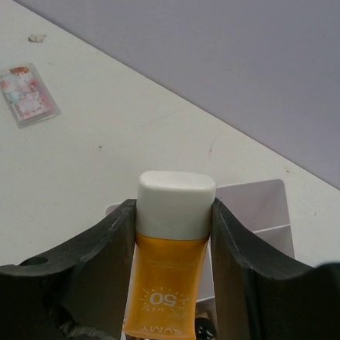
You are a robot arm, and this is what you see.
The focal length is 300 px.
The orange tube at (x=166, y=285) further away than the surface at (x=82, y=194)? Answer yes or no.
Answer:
No.
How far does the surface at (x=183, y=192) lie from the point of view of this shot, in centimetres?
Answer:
12.4 centimetres.
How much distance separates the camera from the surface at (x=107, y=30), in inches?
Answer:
20.8 inches.
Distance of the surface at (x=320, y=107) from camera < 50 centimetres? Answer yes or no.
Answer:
Yes.
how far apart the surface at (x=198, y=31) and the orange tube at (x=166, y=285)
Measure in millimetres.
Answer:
384 millimetres.
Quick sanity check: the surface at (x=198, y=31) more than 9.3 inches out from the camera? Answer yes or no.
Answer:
Yes.
